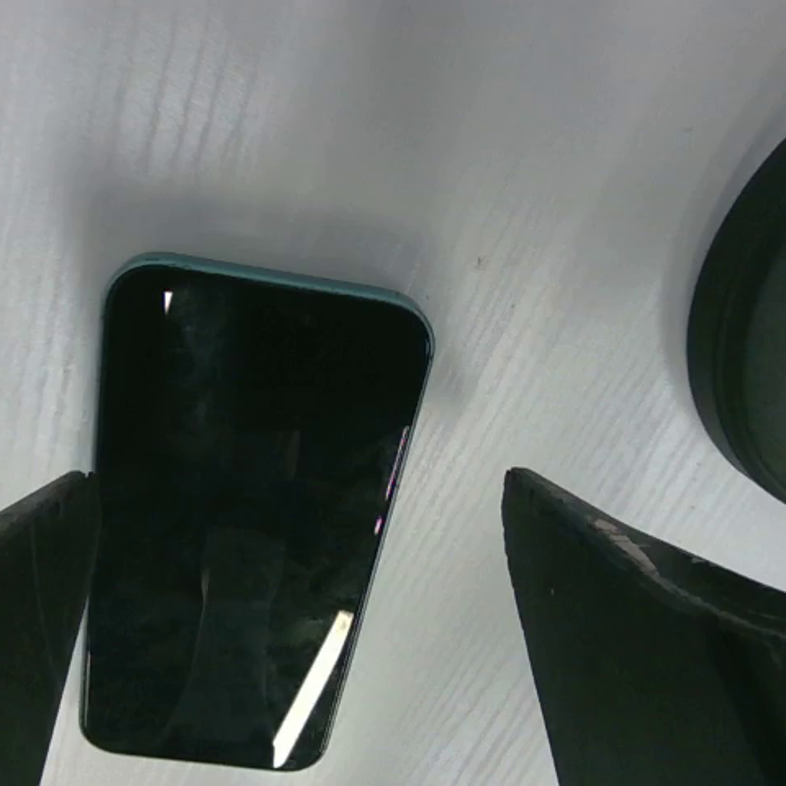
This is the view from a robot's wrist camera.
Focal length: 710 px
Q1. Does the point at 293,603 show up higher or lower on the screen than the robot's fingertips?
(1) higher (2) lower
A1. 2

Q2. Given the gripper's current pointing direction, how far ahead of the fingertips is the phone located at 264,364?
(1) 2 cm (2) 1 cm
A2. 1

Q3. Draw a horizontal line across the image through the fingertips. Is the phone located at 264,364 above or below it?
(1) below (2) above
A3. 2

